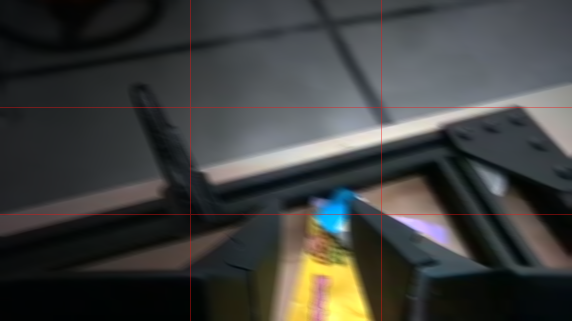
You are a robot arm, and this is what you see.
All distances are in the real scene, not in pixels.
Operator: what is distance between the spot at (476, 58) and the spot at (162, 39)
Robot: 1.75 m
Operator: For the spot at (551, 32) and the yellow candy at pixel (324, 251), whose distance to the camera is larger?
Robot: the spot at (551, 32)
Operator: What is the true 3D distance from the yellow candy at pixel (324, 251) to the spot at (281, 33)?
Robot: 1.69 m
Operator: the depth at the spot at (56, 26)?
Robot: 1.54 m
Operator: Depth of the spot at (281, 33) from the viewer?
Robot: 1.65 m
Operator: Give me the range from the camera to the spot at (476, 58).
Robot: 1.60 m
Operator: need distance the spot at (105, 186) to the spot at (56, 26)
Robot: 1.07 m
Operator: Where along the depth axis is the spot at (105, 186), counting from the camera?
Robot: 1.12 m
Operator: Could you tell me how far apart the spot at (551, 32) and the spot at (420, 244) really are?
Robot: 2.42 m
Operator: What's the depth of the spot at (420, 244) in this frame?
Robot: 0.07 m
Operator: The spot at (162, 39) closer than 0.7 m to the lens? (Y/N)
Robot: N
